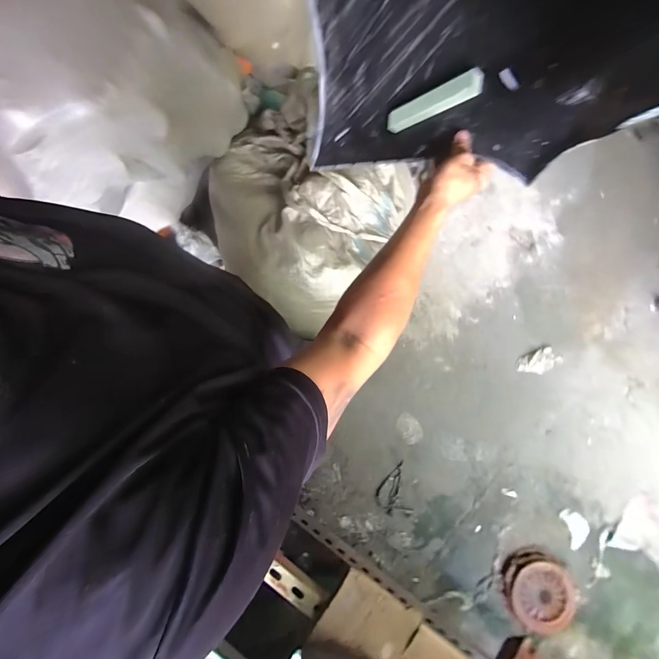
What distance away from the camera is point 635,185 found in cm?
148.6

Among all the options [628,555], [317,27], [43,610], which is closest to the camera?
[43,610]

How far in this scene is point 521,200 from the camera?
5.065 feet

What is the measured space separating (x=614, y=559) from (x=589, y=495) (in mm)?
256

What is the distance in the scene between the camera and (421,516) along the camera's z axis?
1.28 meters

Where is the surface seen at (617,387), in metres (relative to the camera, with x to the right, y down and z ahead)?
(1.298, 0.264, 1.399)

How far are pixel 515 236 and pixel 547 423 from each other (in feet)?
2.89

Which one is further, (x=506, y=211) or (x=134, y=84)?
(x=506, y=211)

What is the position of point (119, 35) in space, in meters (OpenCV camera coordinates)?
(-0.444, -0.621, 0.656)

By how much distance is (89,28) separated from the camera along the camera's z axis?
63.2 cm

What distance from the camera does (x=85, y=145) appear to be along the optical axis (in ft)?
2.36

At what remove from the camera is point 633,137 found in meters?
1.54

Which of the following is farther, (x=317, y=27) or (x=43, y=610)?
(x=317, y=27)

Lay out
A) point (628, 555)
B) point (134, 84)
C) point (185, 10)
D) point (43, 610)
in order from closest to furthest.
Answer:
point (43, 610)
point (134, 84)
point (185, 10)
point (628, 555)

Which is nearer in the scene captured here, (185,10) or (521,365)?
(185,10)

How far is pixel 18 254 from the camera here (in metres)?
0.18

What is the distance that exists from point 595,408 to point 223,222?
1.72 m

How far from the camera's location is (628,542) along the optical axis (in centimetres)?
129.3

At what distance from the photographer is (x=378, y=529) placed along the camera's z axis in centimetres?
126.6

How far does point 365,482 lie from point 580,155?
6.102 ft

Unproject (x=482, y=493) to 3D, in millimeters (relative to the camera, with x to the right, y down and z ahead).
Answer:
(627, 676, 1276)

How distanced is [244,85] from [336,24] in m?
0.57

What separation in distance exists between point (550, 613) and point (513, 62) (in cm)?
175.6
